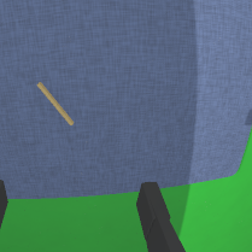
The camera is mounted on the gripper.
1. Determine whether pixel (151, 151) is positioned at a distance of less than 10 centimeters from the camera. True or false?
False.
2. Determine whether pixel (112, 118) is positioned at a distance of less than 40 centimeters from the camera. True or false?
True.
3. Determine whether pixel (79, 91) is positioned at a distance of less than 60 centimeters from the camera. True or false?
True.
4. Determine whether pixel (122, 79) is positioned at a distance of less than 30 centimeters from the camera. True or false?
True.
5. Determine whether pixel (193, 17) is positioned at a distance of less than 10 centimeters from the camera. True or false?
False.
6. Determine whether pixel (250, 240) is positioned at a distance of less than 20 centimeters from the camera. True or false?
False.
